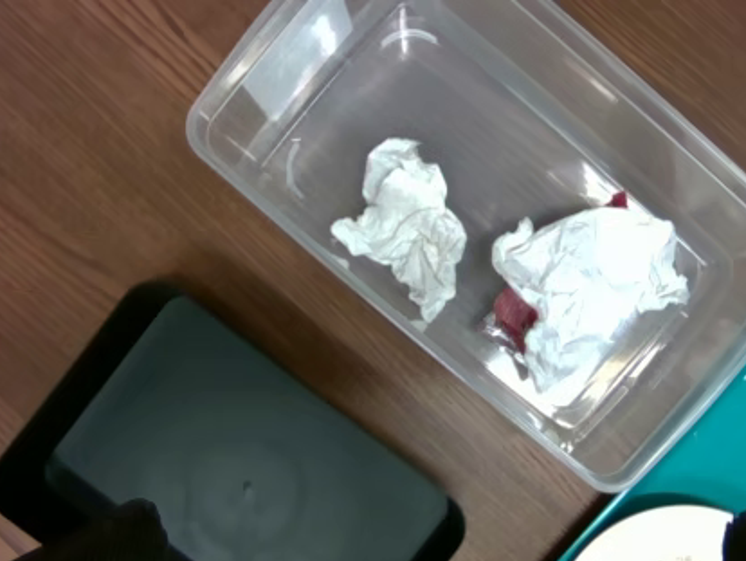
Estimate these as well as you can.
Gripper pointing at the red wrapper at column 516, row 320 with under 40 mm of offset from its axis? no
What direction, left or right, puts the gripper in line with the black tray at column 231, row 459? left
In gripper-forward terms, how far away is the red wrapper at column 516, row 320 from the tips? around 272 mm
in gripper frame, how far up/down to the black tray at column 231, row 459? down 194 mm
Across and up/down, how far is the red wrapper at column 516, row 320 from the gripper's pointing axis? right 44 mm / down 91 mm
